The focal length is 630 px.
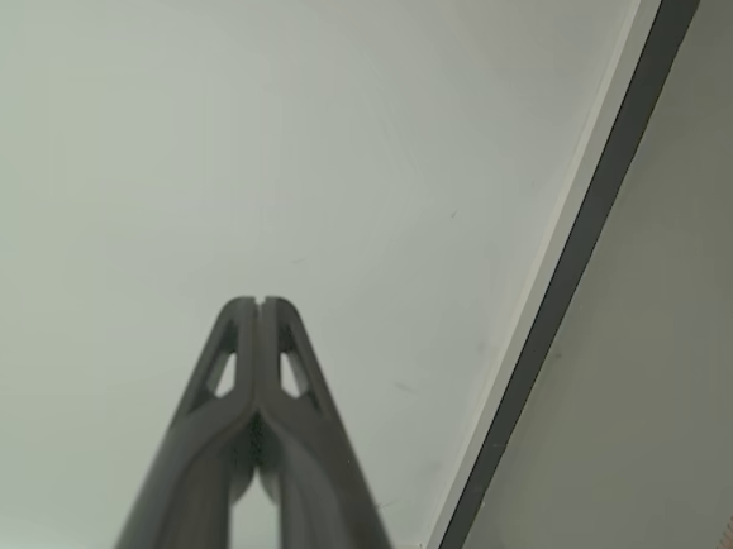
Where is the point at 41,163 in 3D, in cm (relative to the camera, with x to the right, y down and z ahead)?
(-35.3, -12.1, 63.3)

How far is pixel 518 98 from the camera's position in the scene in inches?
28.12

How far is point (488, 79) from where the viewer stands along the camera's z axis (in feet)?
2.280

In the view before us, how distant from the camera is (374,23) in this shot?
63.6cm

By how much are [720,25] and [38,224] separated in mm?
748

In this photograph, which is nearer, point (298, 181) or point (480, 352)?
point (298, 181)

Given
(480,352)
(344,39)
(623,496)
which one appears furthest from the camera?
(480,352)

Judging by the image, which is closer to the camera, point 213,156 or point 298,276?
point 213,156

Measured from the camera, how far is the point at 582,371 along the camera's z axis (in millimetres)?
851

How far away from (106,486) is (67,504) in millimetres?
75

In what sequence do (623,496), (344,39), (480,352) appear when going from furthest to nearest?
1. (480,352)
2. (623,496)
3. (344,39)

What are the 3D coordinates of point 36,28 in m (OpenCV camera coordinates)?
(-0.320, -0.241, 0.562)

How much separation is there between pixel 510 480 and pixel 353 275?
44.7 cm

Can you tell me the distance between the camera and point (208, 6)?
1.938ft

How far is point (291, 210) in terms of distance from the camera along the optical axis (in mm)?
728

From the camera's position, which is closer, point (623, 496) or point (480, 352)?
point (623, 496)

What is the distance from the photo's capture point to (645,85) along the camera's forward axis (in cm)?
73.0

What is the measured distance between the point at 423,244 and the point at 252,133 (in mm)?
256

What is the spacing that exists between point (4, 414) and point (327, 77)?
2.052 ft

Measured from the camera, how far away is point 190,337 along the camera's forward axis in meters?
0.795

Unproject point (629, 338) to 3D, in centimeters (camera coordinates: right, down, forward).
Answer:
(29.9, 7.4, 77.2)

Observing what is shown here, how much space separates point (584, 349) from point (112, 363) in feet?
2.028

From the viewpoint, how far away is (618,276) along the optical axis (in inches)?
31.31
